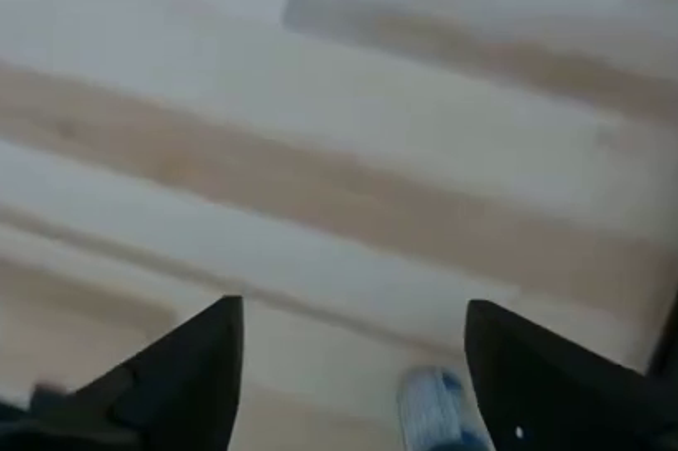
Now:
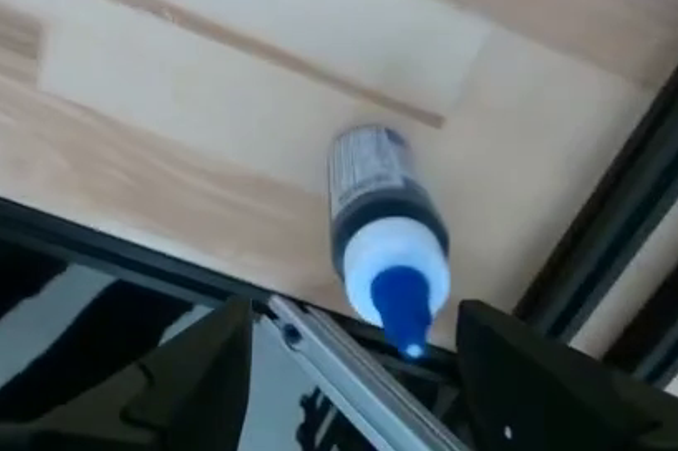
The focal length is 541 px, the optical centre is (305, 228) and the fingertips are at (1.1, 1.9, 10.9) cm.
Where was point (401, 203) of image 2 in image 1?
[460, 447]
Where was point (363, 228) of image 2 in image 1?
out of view
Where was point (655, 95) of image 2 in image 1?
[662, 332]
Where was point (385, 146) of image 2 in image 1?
[444, 396]
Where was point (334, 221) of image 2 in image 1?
out of view
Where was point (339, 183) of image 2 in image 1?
[410, 424]
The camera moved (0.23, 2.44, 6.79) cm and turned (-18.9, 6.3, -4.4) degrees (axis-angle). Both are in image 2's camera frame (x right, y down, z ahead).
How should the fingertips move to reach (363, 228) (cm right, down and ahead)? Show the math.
Match in image 1: out of view, so can't triangulate
Depth by eye ≈ 15.7 cm
Right of the camera = (x − centre x) × depth / focal length = (363 − 305) × 15.7 / 541 = 1.7 cm
Down from the camera = (y − centre y) × depth / focal length = (228 − 228) × 15.7 / 541 = 0.0 cm
Offset = (right, down, depth) − fingertips = (1.7, 0.0, 15.7) − (1.1, 1.9, 10.9) = (0.6, -1.9, 4.8) cm
Between the fingers? no
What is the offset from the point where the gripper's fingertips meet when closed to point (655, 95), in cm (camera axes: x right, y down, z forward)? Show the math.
Match in image 1: (662, 332)
Lens distortion: small
Corrected for the turn = (662, 332) rotated by (18.9, -6.3, 4.4) degrees = (576, 174)
Parallax in x = 576 − 655 = -79 px
Pixels from centre = 576 − 305 = 271 px
Depth = (focal length × move right − pixels from centre × move ahead) / parallax = (541 × 0.23 − 271 × 6.79) / (-79) = (124.43 − 1840.09) / (-79) = -1715.66 / (-79) = 21.7 cm
Right of the camera ≈ 14.2 cm
Down from the camera ≈ -5.4 cm
Offset = (right, down, depth) − fingertips = (14.2, -5.4, 21.7) − (1.1, 1.9, 10.9) = (13.1, -7.3, 10.8) cm
Between the fingers? no
